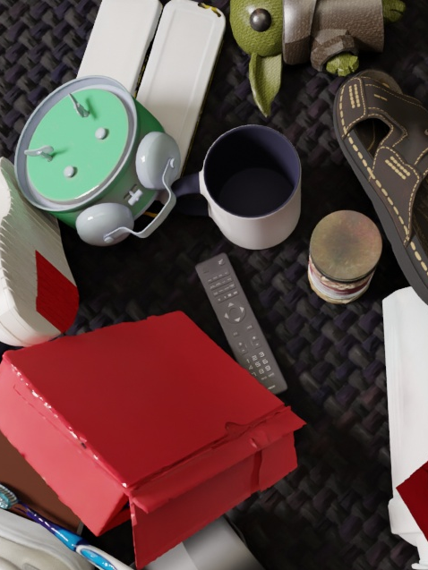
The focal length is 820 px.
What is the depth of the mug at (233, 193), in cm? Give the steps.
Endpoints: (174, 187), (301, 187)
Physical size ~ 10.9 cm
Size in the image = 301 - 174 = 127 px
Distance = focal length * physical size / size in the image = 820 * 10.9 / 127 = 70.4 cm
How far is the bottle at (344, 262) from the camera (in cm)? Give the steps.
Endpoints: (344, 210), (344, 304)
Physical size ~ 7.8 cm
Size in the image = 304 - 210 = 94 px
Distance = focal length * physical size / size in the image = 820 * 7.8 / 94 = 68.0 cm
